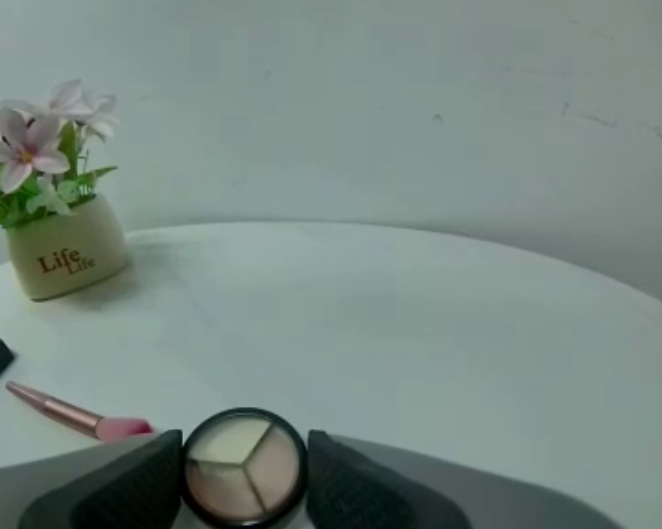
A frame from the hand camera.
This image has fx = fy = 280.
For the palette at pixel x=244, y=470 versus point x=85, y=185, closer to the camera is the palette at pixel x=244, y=470.
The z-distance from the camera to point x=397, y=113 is 29.0 centimeters.
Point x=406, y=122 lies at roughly 29.4 centimeters from the camera.
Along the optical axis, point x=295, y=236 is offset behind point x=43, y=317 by 15.0 centimeters.
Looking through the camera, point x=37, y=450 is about 6.8 centimeters away.
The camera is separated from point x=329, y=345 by 16.3 centimeters.
